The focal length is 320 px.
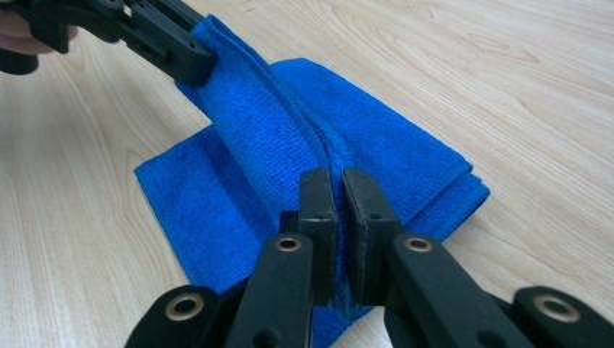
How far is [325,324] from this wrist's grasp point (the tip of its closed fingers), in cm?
5.1

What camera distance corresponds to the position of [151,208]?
0.636 feet

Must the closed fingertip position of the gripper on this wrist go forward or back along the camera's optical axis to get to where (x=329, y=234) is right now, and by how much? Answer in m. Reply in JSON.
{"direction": "back", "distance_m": 0.037}

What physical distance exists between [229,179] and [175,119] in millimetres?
94

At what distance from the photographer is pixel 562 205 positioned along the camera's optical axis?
0.168 m

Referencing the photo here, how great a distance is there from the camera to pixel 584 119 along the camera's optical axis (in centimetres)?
20.2

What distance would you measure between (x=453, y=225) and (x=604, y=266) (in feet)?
0.240

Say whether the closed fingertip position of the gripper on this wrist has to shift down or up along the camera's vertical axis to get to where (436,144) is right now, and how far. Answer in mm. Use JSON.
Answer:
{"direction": "up", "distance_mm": 22}

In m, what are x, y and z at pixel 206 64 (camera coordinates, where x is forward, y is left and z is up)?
(0.149, 0.047, 0.052)

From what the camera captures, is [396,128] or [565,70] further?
[565,70]

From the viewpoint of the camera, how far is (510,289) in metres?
0.146

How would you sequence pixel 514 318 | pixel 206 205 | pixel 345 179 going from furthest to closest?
pixel 206 205
pixel 345 179
pixel 514 318

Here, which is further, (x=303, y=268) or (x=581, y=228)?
(x=581, y=228)

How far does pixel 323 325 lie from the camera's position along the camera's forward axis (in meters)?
0.118

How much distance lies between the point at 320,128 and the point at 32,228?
0.196m

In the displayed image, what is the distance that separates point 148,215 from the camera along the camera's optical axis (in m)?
0.191

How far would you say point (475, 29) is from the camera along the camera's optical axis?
0.274 m

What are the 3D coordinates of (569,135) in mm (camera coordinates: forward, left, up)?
(195, -165, 24)

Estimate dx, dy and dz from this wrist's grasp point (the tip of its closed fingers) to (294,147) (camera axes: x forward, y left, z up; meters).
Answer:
(0.001, 0.013, 0.016)

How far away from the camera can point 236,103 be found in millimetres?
138

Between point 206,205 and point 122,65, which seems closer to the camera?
point 206,205

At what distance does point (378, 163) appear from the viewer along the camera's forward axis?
0.549 feet

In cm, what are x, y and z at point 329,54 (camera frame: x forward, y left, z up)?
(27.3, -2.0, 10.3)

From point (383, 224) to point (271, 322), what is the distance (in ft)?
0.119

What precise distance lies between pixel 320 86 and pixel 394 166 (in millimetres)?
78

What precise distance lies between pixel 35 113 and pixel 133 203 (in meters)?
0.154

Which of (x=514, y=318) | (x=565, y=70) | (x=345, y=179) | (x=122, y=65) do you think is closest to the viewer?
(x=514, y=318)
